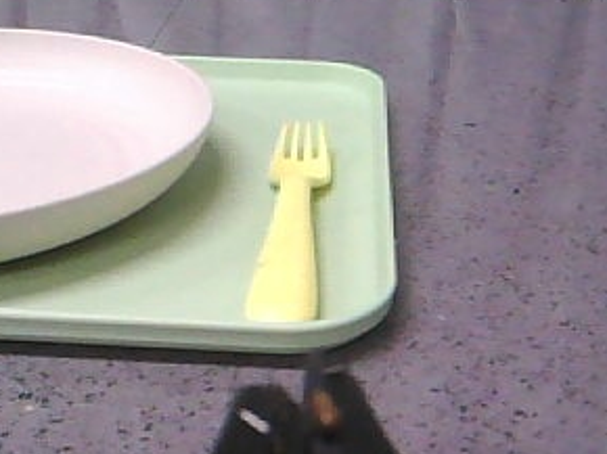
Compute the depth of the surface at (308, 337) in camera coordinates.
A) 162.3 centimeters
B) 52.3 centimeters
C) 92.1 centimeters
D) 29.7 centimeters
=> D
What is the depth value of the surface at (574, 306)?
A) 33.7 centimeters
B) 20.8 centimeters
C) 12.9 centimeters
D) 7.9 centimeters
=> A
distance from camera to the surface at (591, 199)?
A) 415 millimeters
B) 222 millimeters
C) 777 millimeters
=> A
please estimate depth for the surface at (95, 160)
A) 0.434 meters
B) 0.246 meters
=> A
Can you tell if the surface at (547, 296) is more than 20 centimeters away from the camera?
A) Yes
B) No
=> A
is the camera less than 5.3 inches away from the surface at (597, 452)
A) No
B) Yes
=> A
